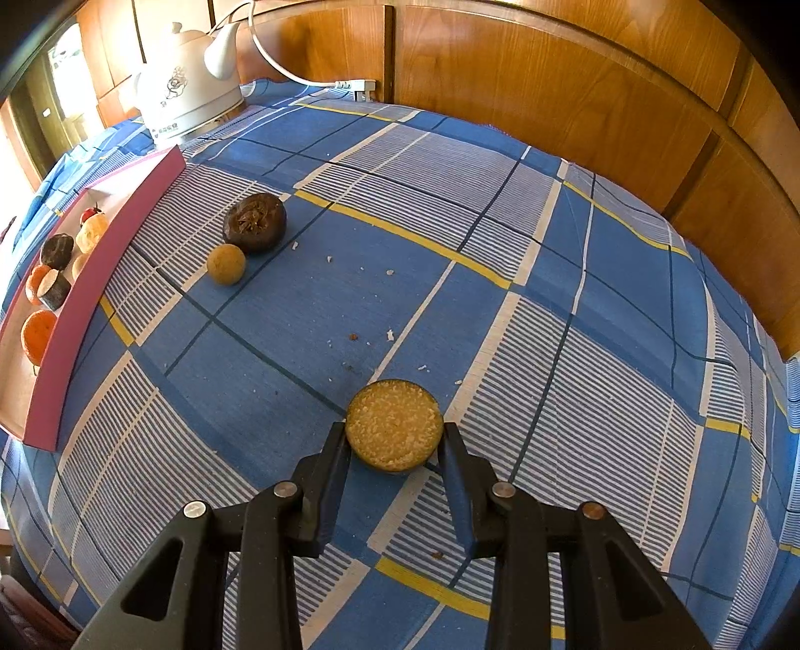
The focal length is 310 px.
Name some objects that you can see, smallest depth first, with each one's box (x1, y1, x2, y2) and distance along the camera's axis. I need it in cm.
- yellow round candy: [345, 379, 444, 472], 10.6 cm
- small brown ball: [206, 244, 246, 286], 14.6 cm
- dark brown round pastry: [223, 193, 286, 254], 15.4 cm
- white power plug: [334, 79, 376, 101], 28.2 cm

